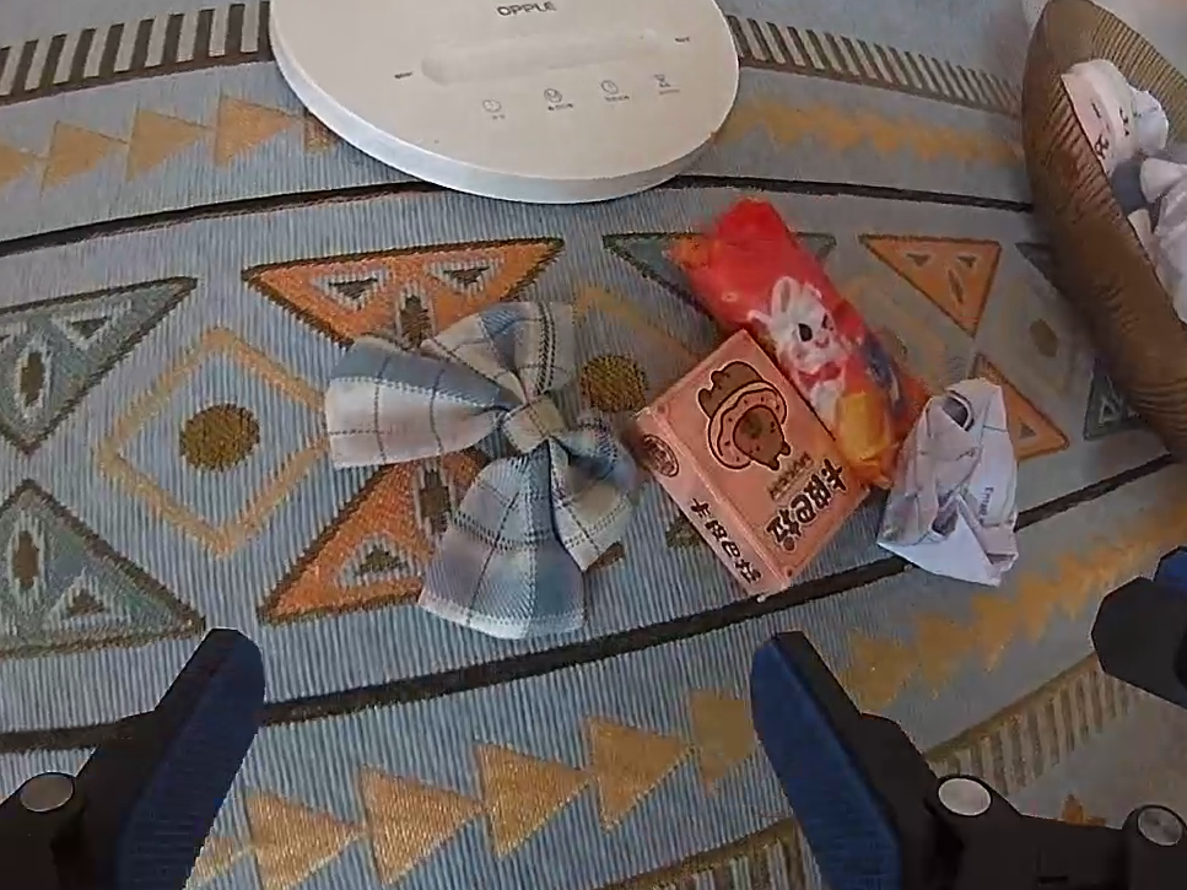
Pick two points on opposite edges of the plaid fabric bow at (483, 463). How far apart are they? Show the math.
Real size ~ 7.5 cm
Edge pixels: (432, 339), (554, 633)
Size in pixels = sqrt((554 - 432)**2 + (633 - 339)**2) = 318 px
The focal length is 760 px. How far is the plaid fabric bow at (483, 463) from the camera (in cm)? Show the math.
Distance = focal length * real size / size in pixels = 760 * 7.5 / 318 = 17.9 cm
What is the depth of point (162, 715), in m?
0.086
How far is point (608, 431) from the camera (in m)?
0.177
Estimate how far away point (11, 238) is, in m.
0.174
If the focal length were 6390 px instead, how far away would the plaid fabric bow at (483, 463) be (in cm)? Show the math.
Distance = focal length * real size / size in pixels = 6390 * 7.5 / 318 = 150.7 cm
